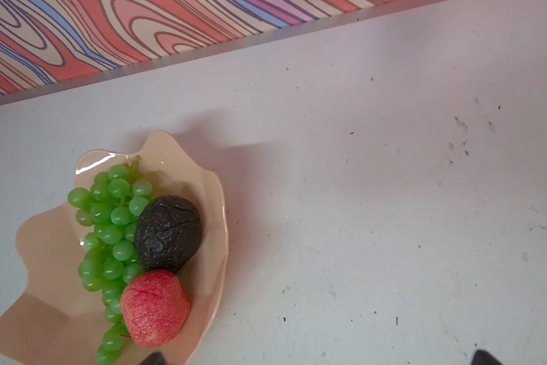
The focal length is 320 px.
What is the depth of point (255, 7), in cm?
42.6
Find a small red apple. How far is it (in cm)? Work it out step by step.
Location: (156, 305)
Opposite edges: (139, 275), (171, 339)
Size in pixels = √((171 − 139)² + (339 − 275)²) = 72 px
Actual size ≈ 6.0 cm
Depth = focal length × actual size / size in pixels = 320 × 6.0 / 72 = 26.7 cm
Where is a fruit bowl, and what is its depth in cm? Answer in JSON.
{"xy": [48, 332], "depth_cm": 31.4}
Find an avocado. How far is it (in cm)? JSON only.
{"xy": [168, 232], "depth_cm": 29.1}
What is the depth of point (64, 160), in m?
0.457
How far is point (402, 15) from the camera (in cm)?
37.7
